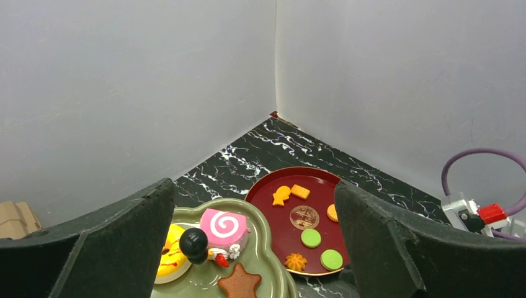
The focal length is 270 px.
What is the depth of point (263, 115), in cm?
96.3
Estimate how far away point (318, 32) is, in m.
0.722
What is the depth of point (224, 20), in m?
0.682
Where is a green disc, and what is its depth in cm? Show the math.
Position in the image: (311, 237)
Opposite edges: (301, 238), (320, 238)
Size in the image = 320 - 301 = 19 px
Real size: about 4.5 cm
Distance = focal length * real size / size in the image = 270 * 4.5 / 19 = 63.9 cm
